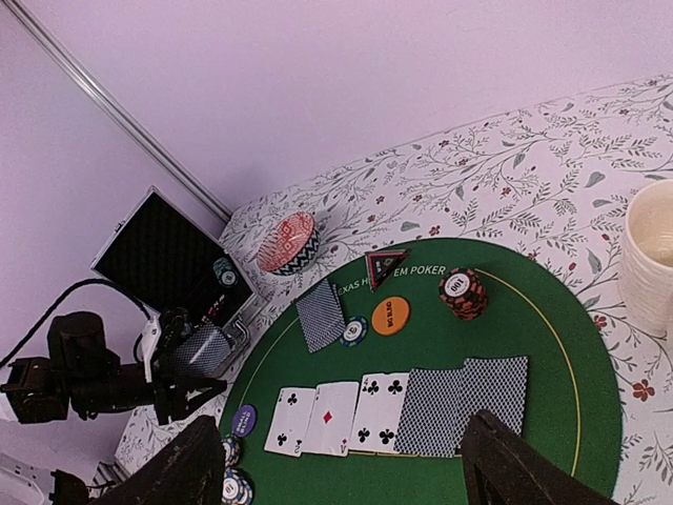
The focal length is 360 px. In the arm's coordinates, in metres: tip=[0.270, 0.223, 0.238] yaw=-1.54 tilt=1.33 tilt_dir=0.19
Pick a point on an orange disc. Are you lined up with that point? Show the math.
Orange disc: at (391, 315)
Spot straight below the gripper: (507, 490)
Error right in the picture: about -0.078 m
Error up in the picture: about 0.218 m
Picture right, in the arm's axes = (cos(yaw), sin(yaw)) = (cos(-1.54), sin(-1.54)) = (0.031, -1.000)
Picture up, in the arm's axes = (-sin(yaw), cos(yaw)) = (1.000, 0.031)
Move = error right * picture right + error up * picture up = -0.078 * (0.031, -1.000) + 0.218 * (1.000, 0.031) = (0.216, 0.085) m
New position = tip + move = (0.270, 0.223) + (0.216, 0.085) = (0.486, 0.308) m
Distance to move = sqrt(0.216^2 + 0.085^2) = 0.232 m
Lined up (within 0.02 m)? 0.232 >= 0.02, so no
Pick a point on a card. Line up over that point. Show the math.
Card: at (292, 405)
Spot straight below the gripper: (507, 490)
Error right in the picture: about -0.222 m
Error up in the picture: about 0.143 m
Picture right, in the arm's axes = (cos(yaw), sin(yaw)) = (cos(-1.54), sin(-1.54)) = (0.031, -1.000)
Picture up, in the arm's axes = (-sin(yaw), cos(yaw)) = (1.000, 0.031)
Move = error right * picture right + error up * picture up = -0.222 * (0.031, -1.000) + 0.143 * (1.000, 0.031) = (0.136, 0.226) m
New position = tip + move = (0.270, 0.223) + (0.136, 0.226) = (0.406, 0.449) m
Distance to move = sqrt(0.136^2 + 0.226^2) = 0.264 m
Lined up before the move (within 0.02 m)? 0.264 >= 0.02, so no
